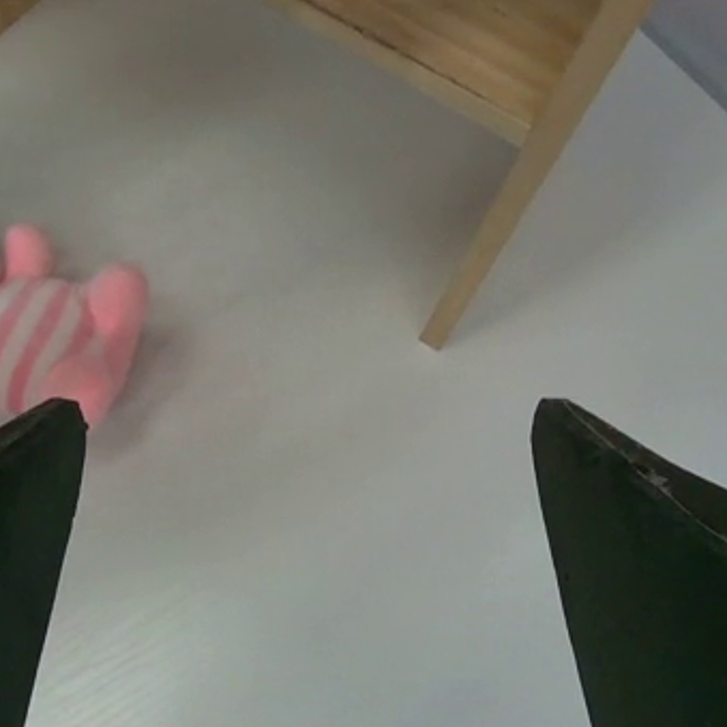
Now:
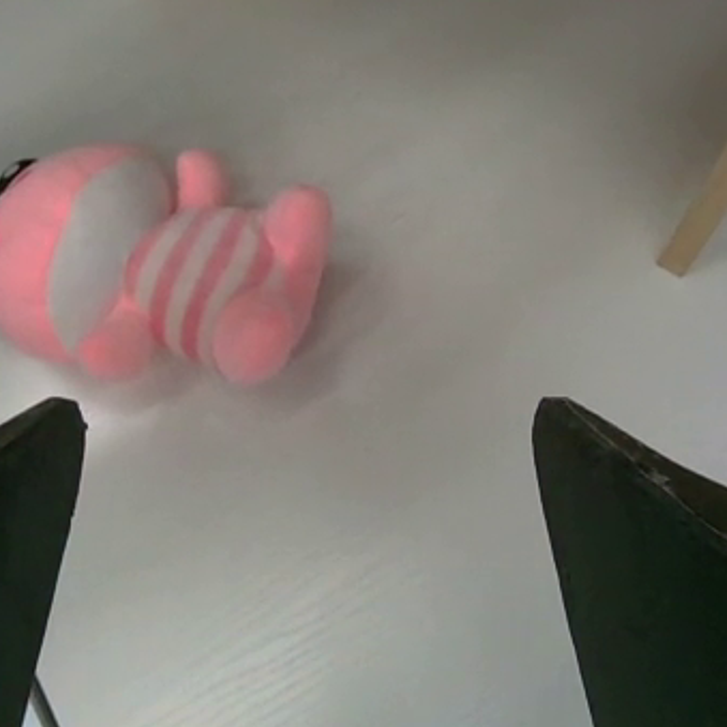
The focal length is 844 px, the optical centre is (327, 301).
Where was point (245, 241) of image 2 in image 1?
[70, 310]
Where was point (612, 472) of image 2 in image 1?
on the gripper
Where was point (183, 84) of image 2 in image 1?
[10, 159]
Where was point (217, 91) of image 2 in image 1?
[43, 168]
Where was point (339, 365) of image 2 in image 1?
[150, 421]
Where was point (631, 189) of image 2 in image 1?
[401, 275]
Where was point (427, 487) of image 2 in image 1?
[225, 528]
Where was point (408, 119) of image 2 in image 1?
[217, 205]
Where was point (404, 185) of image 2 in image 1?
[211, 263]
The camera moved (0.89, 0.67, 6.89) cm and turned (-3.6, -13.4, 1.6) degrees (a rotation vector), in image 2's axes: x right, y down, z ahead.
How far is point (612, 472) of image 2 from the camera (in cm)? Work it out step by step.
Same point in image 1: it moves with the camera, so can't triangulate
Depth ≈ 11.1 cm
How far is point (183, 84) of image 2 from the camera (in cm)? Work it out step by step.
Same point in image 1: (10, 159)
Lens distortion: small
Without the rotation = (10, 159) rotated by (3.6, 13.4, -1.6) degrees = (214, 119)
Parallax in y = 119 − 84 = 35 px
Pixels from centre = 119 − 301 = -182 px
Depth = (focal length × move down − pixels from centre × move ahead) ÷ parallax = (844 × 0.67 − (-182) × 6.89) ÷ 35 = (565.48 − (-1253.98)) ÷ 35 = 1819.46 ÷ 35 = 52.0 cm
